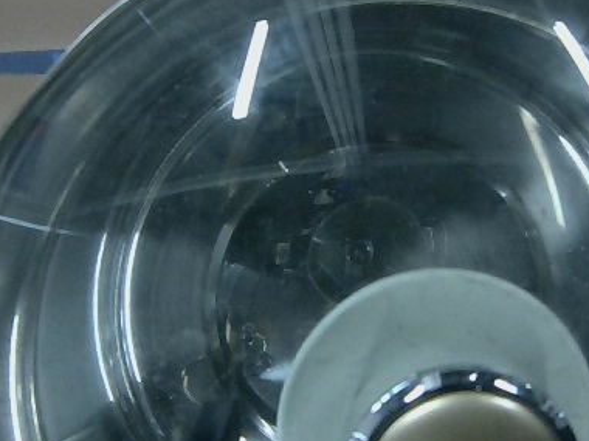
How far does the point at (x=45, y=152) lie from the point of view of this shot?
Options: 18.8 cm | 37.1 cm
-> 18.8 cm
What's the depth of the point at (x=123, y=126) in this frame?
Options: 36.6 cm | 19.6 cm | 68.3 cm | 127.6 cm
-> 19.6 cm
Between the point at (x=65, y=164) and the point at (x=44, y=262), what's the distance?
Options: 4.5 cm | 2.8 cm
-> 2.8 cm
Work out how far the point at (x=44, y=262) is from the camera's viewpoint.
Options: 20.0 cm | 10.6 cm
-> 20.0 cm
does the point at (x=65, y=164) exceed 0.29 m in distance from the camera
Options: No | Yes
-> No
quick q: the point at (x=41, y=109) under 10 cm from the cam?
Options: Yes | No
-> No
